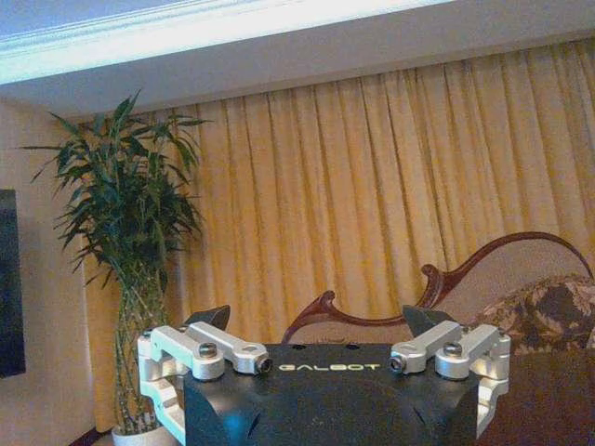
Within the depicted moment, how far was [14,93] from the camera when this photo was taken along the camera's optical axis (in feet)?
7.12

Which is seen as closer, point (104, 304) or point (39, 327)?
point (39, 327)

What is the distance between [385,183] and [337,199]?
351 mm

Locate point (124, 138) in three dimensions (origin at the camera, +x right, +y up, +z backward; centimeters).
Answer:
(-103.0, 51.9, -214.4)

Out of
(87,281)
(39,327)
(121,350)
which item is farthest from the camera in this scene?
(87,281)

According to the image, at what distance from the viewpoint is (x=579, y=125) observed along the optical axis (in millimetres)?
2477

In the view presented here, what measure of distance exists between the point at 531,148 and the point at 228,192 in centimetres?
214.3

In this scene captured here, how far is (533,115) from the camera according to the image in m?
2.52

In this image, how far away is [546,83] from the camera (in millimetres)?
2536

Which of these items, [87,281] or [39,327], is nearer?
[39,327]

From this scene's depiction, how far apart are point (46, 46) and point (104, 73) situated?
1.056 ft

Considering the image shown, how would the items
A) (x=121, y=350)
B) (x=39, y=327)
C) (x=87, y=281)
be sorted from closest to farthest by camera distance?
(x=121, y=350) < (x=39, y=327) < (x=87, y=281)

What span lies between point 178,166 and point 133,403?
5.244 ft

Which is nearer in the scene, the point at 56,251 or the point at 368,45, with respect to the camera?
the point at 368,45

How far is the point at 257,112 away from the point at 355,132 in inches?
29.00

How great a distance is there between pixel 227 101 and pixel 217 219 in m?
0.90

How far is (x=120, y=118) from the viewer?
1.94m

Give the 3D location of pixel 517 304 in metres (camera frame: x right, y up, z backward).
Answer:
(1.000, -0.355, -1.661)

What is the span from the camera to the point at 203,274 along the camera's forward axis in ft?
8.64

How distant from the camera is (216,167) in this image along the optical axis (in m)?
2.71

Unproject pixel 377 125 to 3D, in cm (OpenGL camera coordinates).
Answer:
(56.1, 71.9, -259.5)

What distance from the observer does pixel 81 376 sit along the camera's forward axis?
254.4cm

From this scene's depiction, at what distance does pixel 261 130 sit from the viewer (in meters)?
2.70
